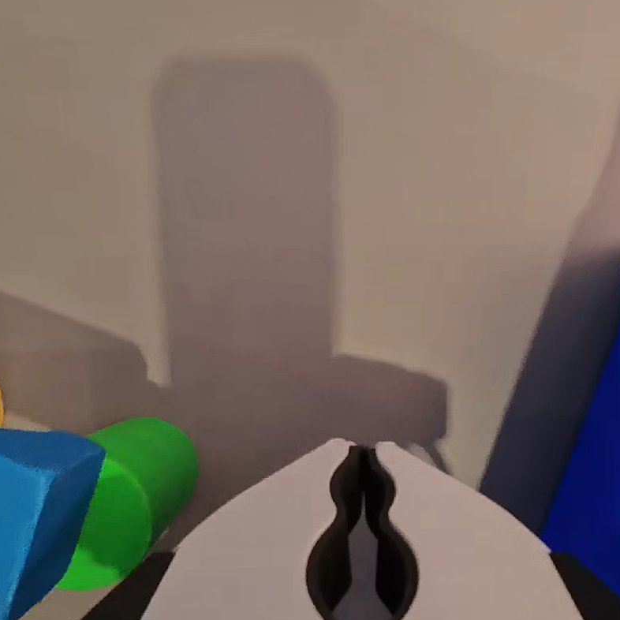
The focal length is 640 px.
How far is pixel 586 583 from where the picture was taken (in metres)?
0.080

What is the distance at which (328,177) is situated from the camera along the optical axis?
197 millimetres

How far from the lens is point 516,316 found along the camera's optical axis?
195 millimetres

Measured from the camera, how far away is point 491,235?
196 mm

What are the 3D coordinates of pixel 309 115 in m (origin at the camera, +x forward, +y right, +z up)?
(0.198, 0.002, 0.049)

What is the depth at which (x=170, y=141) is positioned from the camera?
0.198m

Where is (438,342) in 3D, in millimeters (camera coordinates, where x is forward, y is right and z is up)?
(194, 40, -12)

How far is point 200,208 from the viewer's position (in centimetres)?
19.7

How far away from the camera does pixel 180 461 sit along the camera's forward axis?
6.66 inches

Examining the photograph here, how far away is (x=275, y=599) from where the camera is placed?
0.081m

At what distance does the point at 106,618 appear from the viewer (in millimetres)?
79
